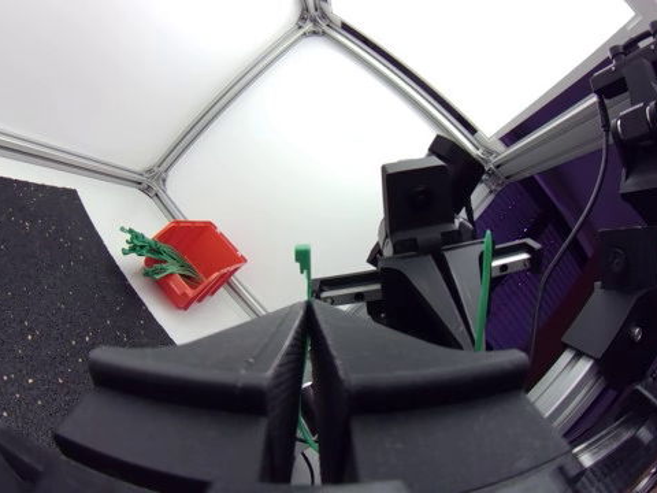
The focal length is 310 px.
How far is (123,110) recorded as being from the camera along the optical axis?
0.582 metres

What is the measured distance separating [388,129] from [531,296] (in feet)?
7.850

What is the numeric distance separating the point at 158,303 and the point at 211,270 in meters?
0.214

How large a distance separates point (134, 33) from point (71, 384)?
2.104ft

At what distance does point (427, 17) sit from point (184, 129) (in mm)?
752

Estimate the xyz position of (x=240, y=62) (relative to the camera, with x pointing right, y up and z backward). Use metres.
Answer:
(-0.258, 0.547, -0.782)

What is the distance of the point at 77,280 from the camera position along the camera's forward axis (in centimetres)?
35.8

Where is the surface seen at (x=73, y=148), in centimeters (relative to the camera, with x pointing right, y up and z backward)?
(-60.1, 22.1, -52.3)

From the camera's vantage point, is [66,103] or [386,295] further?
[66,103]

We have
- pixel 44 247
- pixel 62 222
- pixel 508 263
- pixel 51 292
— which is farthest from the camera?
pixel 62 222

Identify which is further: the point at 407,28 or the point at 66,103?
the point at 407,28

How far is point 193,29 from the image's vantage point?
55.1cm

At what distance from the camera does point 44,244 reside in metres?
0.330

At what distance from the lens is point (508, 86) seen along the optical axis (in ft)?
1.670

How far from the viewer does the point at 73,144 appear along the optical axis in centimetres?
51.7

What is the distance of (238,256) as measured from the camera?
746 mm

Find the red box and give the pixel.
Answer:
[195,256]

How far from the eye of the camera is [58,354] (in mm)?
248
